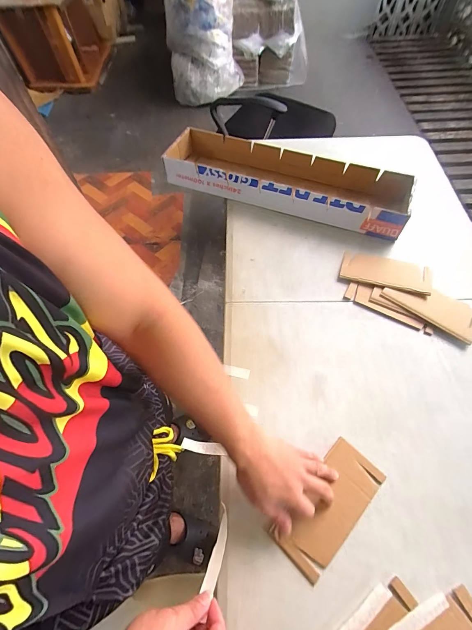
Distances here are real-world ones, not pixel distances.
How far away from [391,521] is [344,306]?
1.247 ft

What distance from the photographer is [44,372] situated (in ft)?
0.694

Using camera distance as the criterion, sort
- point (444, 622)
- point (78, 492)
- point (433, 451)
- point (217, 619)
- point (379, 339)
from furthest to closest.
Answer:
point (379, 339) > point (433, 451) > point (444, 622) > point (217, 619) > point (78, 492)

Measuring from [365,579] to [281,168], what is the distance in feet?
2.993

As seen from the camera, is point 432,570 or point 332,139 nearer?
point 432,570

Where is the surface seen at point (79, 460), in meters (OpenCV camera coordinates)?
(-0.131, 0.121, 0.256)

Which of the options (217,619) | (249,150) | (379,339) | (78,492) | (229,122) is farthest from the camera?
(229,122)

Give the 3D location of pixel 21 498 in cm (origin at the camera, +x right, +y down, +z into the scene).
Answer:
(-14.5, 12.4, 20.7)

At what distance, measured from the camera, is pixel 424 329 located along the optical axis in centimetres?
60.9

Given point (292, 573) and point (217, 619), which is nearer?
point (217, 619)

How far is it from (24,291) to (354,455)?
1.655 feet

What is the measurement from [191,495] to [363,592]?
872 millimetres

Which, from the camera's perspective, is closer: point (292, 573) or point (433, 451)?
point (292, 573)

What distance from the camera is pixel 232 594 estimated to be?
1.348ft

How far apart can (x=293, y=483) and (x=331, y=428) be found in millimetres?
146

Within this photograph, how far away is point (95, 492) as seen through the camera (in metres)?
0.276

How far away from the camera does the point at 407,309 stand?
62.5cm

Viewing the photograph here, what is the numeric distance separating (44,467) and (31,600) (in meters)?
0.094

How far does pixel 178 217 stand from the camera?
6.593 feet

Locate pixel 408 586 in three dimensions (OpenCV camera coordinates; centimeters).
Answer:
(22.8, 35.9, 40.5)

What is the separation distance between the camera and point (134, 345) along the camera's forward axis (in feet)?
1.101

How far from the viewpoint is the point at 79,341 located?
235mm

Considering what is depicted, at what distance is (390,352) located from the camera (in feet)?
1.926
